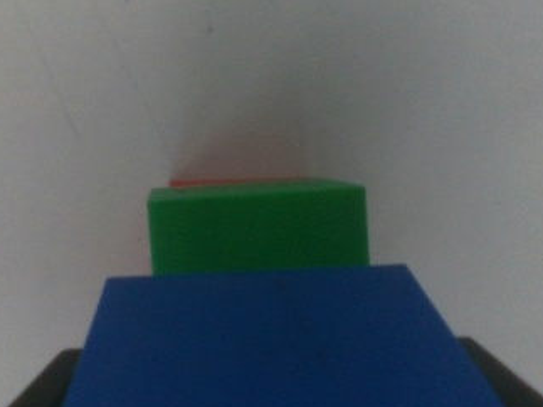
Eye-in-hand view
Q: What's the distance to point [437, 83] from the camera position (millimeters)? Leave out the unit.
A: 267
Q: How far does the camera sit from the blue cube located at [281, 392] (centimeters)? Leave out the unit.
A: 10.3
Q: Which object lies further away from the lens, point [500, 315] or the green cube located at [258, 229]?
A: point [500, 315]
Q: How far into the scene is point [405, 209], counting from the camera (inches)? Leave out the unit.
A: 10.6
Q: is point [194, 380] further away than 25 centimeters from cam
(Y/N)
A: N
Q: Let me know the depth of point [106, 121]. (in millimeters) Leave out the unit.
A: 254
